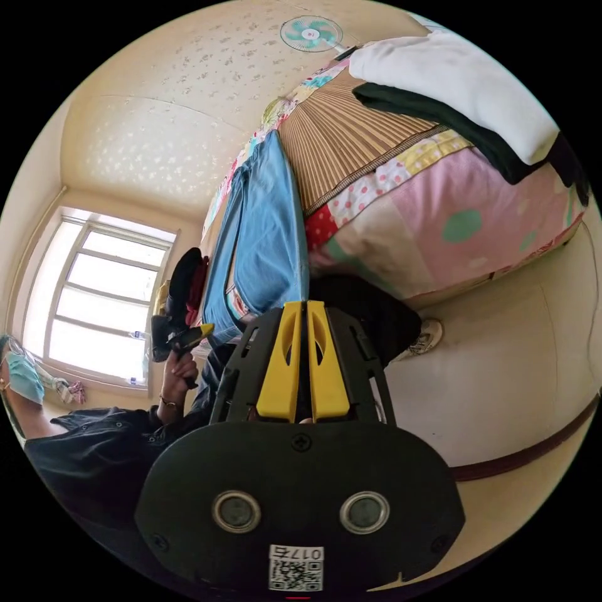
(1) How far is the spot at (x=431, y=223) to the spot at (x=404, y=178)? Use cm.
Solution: 6.5 centimetres
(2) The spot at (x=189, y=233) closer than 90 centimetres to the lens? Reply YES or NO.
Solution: NO
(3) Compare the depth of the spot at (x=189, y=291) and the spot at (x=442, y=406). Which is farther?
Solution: the spot at (x=189, y=291)
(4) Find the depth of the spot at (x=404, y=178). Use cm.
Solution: 15.1 centimetres
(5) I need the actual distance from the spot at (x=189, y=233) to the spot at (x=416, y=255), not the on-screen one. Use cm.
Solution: 250.2 centimetres
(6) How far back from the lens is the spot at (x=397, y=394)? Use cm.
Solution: 66.2 centimetres
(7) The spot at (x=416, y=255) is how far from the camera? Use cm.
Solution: 22.3 centimetres
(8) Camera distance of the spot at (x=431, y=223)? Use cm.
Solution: 17.0 centimetres
